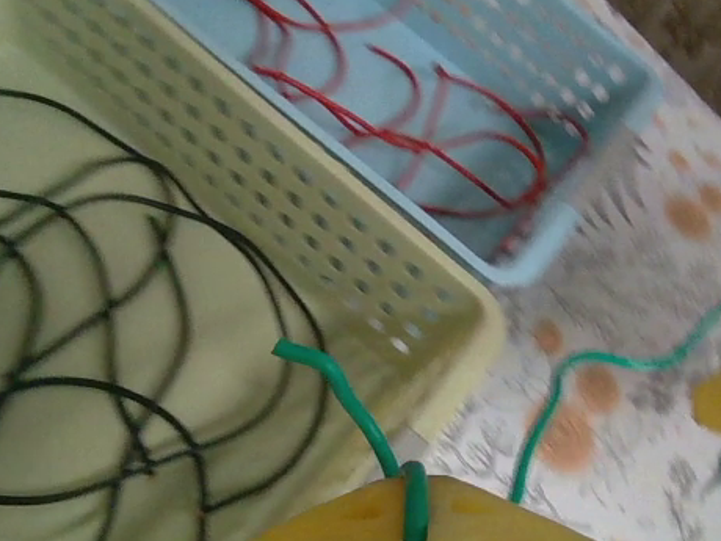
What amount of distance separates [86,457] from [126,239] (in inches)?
3.89

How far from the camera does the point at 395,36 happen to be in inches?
16.60

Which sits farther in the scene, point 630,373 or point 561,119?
point 561,119

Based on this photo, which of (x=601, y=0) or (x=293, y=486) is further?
(x=601, y=0)

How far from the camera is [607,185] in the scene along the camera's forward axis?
16.34 inches

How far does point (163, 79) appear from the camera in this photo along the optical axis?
0.901 feet

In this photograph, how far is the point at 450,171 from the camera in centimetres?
37.3

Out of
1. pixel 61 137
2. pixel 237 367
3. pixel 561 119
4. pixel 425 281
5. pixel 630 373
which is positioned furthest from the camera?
pixel 561 119

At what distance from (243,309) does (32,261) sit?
0.091m

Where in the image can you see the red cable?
[413,80]

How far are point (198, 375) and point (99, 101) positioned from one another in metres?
0.151

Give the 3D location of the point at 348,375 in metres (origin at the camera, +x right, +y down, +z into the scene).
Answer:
(-0.005, 0.049, 0.285)

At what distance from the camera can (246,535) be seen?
240 millimetres

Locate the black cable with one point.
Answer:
(88, 319)

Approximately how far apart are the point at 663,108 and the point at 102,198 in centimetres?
42.8

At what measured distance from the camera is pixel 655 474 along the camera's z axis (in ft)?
1.019

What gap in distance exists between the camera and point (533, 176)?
1.287 ft

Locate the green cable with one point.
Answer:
(350, 395)

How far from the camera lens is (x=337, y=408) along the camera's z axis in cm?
27.6

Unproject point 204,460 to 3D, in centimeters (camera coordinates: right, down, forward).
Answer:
(-6.3, 7.7, 24.9)
